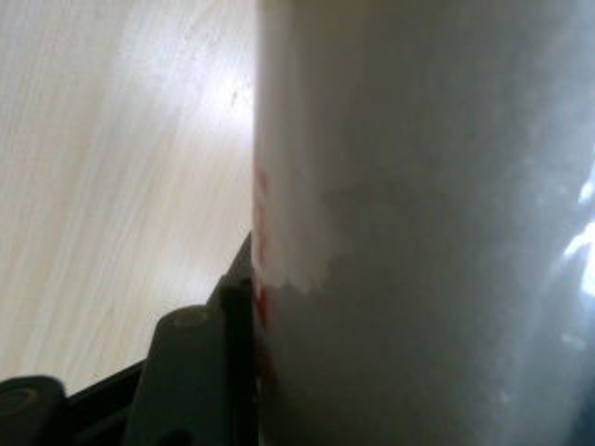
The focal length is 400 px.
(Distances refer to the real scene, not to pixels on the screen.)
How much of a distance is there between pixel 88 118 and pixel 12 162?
41 mm

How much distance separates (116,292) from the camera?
284mm

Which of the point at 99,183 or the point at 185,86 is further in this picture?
the point at 185,86

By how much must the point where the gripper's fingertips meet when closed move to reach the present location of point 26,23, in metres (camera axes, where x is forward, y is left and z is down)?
(0.048, 0.119, -0.084)

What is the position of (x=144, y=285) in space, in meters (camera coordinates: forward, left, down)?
(0.314, 0.115, 0.047)

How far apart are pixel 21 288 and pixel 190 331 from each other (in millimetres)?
181

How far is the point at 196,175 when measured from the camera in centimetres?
32.0

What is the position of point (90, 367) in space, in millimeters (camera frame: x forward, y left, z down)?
(291, 143, 100)

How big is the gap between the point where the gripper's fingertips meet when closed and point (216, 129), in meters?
0.240

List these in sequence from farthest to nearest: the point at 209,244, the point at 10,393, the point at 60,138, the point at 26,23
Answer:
the point at 209,244 → the point at 60,138 → the point at 26,23 → the point at 10,393

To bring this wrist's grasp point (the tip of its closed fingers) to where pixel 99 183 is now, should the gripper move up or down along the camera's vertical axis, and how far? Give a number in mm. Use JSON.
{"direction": "up", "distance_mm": 30}

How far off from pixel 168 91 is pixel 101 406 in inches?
8.54

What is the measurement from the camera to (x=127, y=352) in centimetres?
33.1

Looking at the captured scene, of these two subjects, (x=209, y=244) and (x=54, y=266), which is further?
(x=209, y=244)

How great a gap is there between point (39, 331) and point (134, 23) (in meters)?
0.172

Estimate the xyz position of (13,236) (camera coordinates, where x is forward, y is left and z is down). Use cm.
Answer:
(19.3, 12.8, 0.6)

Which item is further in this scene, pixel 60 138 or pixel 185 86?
pixel 185 86

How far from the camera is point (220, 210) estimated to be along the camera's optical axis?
1.269 feet

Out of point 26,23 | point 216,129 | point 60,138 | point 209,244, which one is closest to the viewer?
point 26,23

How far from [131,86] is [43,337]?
148 millimetres

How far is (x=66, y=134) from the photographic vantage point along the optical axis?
0.196 meters

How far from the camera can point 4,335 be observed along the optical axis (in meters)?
0.211

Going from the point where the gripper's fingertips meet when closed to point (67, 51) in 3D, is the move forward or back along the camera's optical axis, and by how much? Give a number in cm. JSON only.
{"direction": "forward", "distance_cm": 6.8}

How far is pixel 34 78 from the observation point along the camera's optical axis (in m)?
0.171

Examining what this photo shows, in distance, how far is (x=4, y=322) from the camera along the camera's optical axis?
0.682ft

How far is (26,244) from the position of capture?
20.1 cm

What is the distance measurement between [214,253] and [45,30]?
0.270m
